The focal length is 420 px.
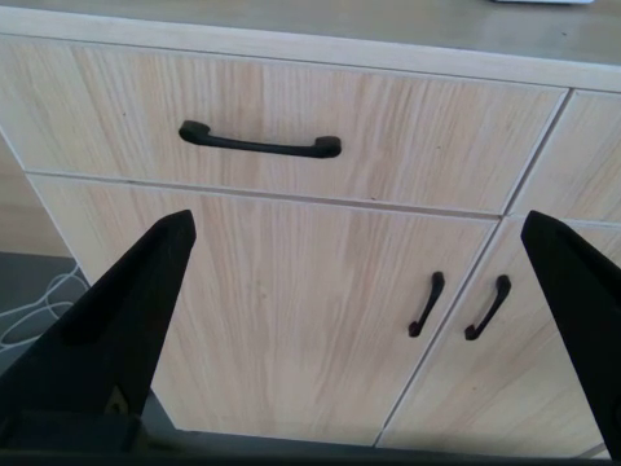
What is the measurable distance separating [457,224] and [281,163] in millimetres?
164

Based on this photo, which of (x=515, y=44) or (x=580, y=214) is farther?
(x=580, y=214)

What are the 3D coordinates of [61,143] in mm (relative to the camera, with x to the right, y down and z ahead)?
(-192, -70, 354)

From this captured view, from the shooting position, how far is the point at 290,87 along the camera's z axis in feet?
0.964

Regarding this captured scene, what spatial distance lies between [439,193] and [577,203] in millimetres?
115

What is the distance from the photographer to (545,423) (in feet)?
2.537

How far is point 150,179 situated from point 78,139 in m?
0.059

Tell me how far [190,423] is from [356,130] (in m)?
0.817

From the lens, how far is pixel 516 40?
283 millimetres

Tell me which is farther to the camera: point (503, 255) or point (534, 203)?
point (503, 255)

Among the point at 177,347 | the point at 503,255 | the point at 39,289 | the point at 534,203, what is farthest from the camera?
the point at 39,289

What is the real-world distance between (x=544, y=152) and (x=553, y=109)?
3.7cm

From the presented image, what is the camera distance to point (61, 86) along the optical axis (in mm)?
311

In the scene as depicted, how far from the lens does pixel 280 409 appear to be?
0.801 metres

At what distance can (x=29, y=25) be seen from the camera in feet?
0.906

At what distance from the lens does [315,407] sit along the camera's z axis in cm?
78.2

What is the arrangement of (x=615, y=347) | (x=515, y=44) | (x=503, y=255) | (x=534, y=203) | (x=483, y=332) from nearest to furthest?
(x=615, y=347) < (x=515, y=44) < (x=534, y=203) < (x=503, y=255) < (x=483, y=332)

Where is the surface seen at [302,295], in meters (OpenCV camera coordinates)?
(-0.007, 0.071, 0.493)

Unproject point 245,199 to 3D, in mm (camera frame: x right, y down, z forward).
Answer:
(-54, -28, 382)

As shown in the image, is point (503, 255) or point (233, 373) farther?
point (233, 373)

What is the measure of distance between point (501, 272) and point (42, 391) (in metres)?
0.433

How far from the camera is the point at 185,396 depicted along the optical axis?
0.785 meters

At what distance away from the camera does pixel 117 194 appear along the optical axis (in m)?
0.392
